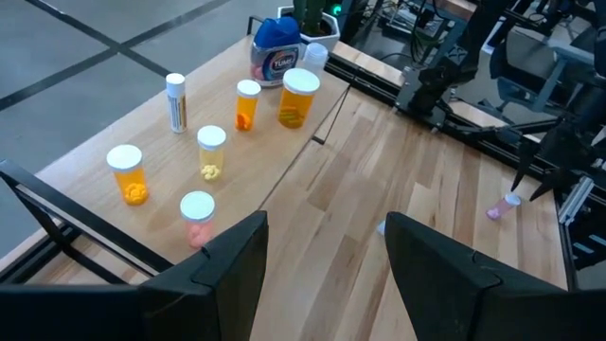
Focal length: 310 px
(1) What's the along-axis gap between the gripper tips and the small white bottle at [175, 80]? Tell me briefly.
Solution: That'd be 0.232 meters.
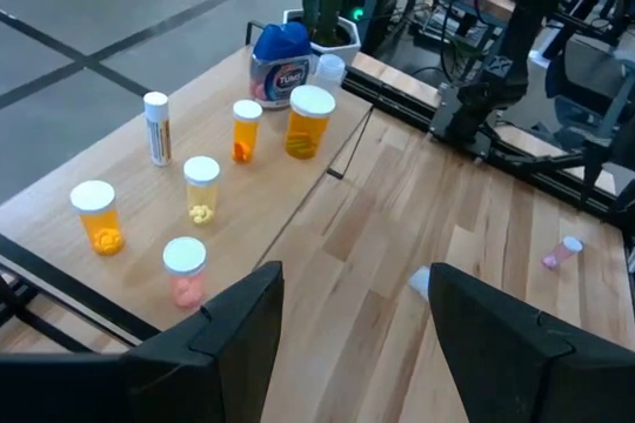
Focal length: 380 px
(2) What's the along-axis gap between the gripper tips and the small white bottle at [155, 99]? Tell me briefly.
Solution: That'd be 0.235 meters.
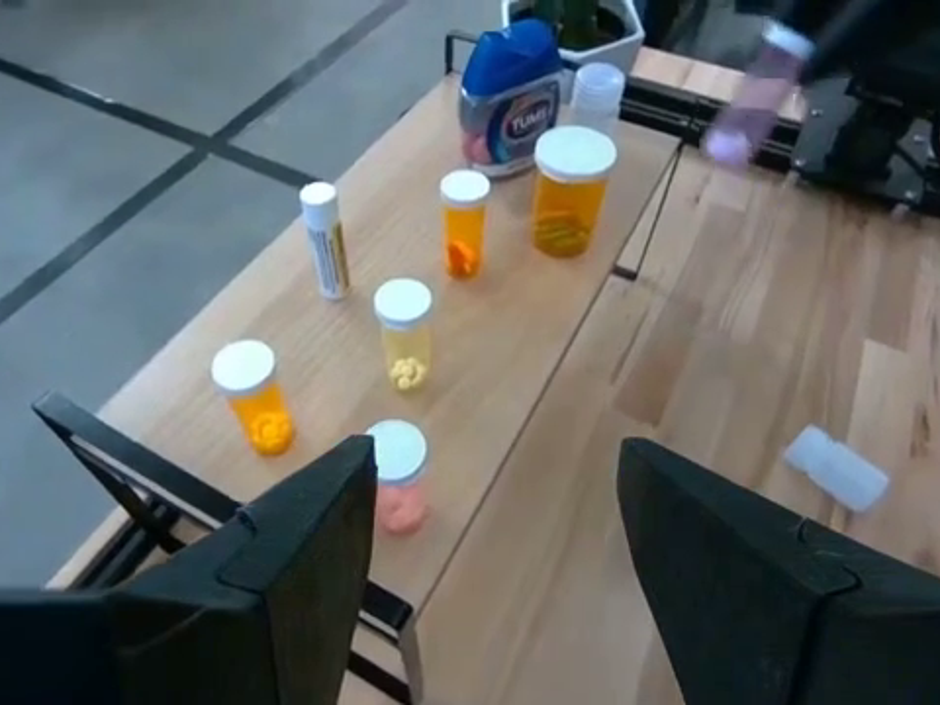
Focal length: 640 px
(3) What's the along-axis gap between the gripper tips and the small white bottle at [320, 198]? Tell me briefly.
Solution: That'd be 0.235 meters.
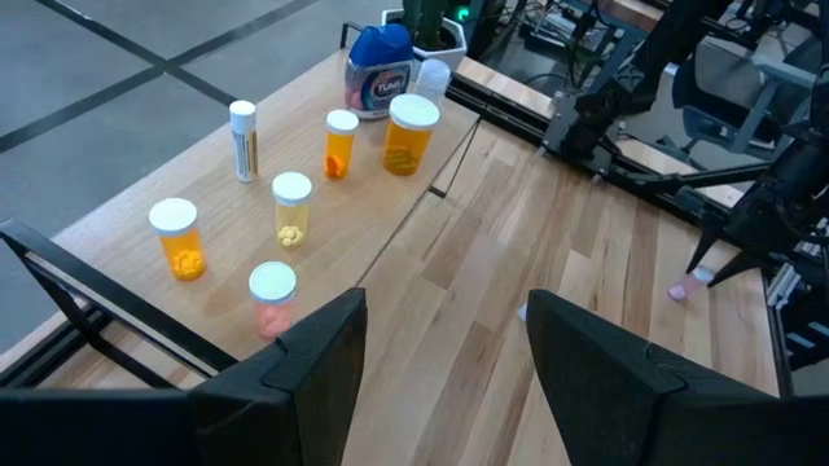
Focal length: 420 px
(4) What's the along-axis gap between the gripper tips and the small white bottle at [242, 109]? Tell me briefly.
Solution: That'd be 0.234 meters.
